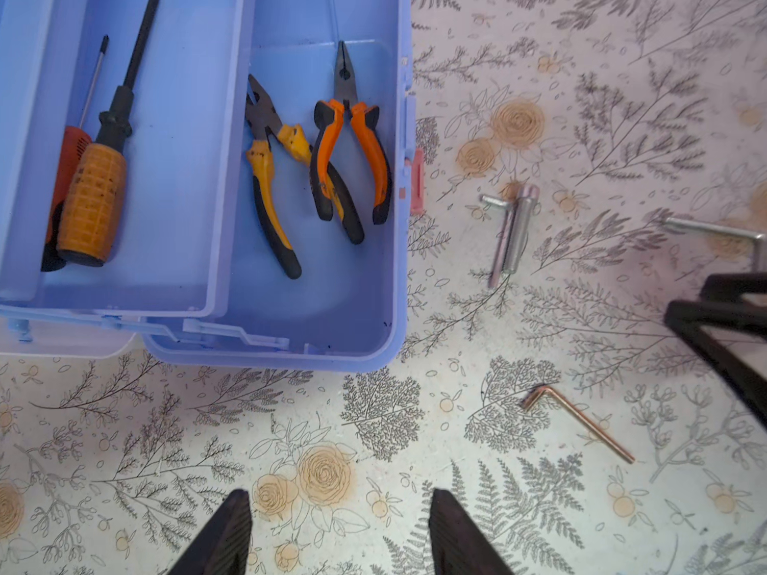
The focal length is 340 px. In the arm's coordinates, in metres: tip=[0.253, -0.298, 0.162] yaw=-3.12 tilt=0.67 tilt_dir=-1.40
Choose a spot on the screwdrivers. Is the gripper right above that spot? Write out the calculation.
Screwdrivers: at (93, 203)
Going straight down, the gripper lands at: (361, 432)
Error right in the picture ≈ -0.141 m
Error up in the picture ≈ 0.124 m
Picture right, in the arm's axes = (cos(yaw), sin(yaw)) = (cos(-3.12), sin(-3.12)) = (-1.000, -0.022)
Picture up, in the arm's axes = (-sin(yaw), cos(yaw)) = (0.022, -1.000)
Move = error right · picture right + error up · picture up = -0.141 · (-1.000, -0.022) + 0.124 · (0.022, -1.000) = (0.144, -0.121) m
New position = tip + move = (0.253, -0.298) + (0.144, -0.121) = (0.397, -0.419) m
Length of the move = √(0.144² + (-0.121)²) = 0.188 m
Lined up (within 0.02 m)? 0.188 ≥ 0.02, so no
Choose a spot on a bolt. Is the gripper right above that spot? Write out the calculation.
Bolt: at (519, 230)
Going straight down, the gripper lands at: (361, 432)
Error right in the picture ≈ 0.120 m
Error up in the picture ≈ 0.134 m
Picture right, in the arm's axes = (cos(yaw), sin(yaw)) = (cos(-3.12), sin(-3.12)) = (-1.000, -0.022)
Picture up, in the arm's axes = (-sin(yaw), cos(yaw)) = (0.022, -1.000)
Move = error right · picture right + error up · picture up = 0.120 · (-1.000, -0.022) + 0.134 · (0.022, -1.000) = (-0.117, -0.137) m
New position = tip + move = (0.253, -0.298) + (-0.117, -0.137) = (0.136, -0.435) m
Length of the move = √((-0.117)² + (-0.137)²) = 0.180 m
Lined up (within 0.02 m)? 0.180 ≥ 0.02, so no
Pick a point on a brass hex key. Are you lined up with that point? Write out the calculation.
Brass hex key: at (586, 422)
Going straight down, the gripper lands at: (361, 432)
Error right in the picture ≈ 0.149 m
Error up in the picture ≈ 0.008 m
Picture right, in the arm's axes = (cos(yaw), sin(yaw)) = (cos(-3.12), sin(-3.12)) = (-1.000, -0.022)
Picture up, in the arm's axes = (-sin(yaw), cos(yaw)) = (0.022, -1.000)
Move = error right · picture right + error up · picture up = 0.149 · (-1.000, -0.022) + 0.008 · (0.022, -1.000) = (-0.149, -0.011) m
New position = tip + move = (0.253, -0.298) + (-0.149, -0.011) = (0.104, -0.309) m
Length of the move = √((-0.149)² + (-0.011)²) = 0.149 m
Lined up (within 0.02 m)? 0.149 ≥ 0.02, so no
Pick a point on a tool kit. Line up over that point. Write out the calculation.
Tool kit: at (341, 294)
Going straight down, the gripper lands at: (361, 432)
Error right in the picture ≈ -0.013 m
Error up in the picture ≈ 0.094 m
Picture right, in the arm's axes = (cos(yaw), sin(yaw)) = (cos(-3.12), sin(-3.12)) = (-1.000, -0.022)
Picture up, in the arm's axes = (-sin(yaw), cos(yaw)) = (0.022, -1.000)
Move = error right · picture right + error up · picture up = -0.013 · (-1.000, -0.022) + 0.094 · (0.022, -1.000) = (0.015, -0.094) m
New position = tip + move = (0.253, -0.298) + (0.015, -0.094) = (0.268, -0.392) m
Length of the move = √(0.015² + (-0.094)²) = 0.095 m
Lined up already (within 0.02 m)? 0.095 ≥ 0.02, so no
